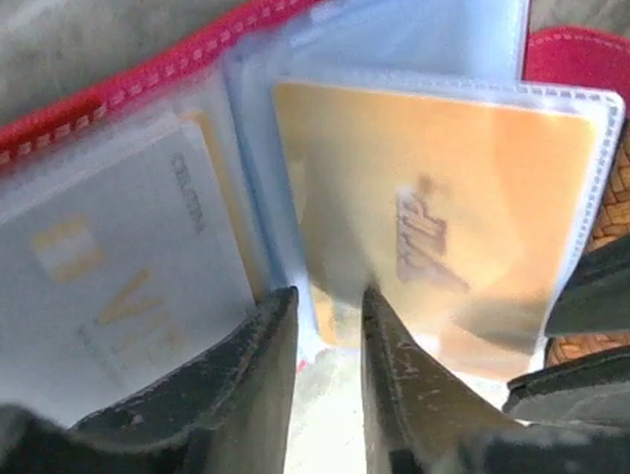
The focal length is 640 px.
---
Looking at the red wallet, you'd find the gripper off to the left in this shot.
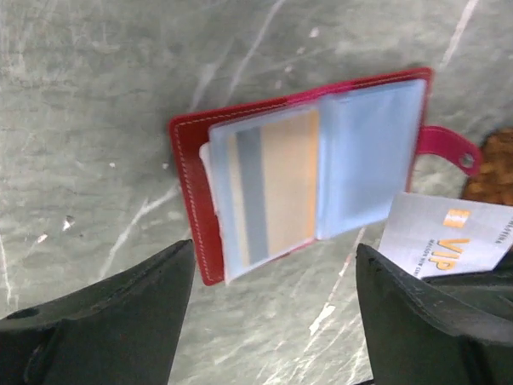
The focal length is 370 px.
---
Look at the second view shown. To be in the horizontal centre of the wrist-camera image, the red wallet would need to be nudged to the left.
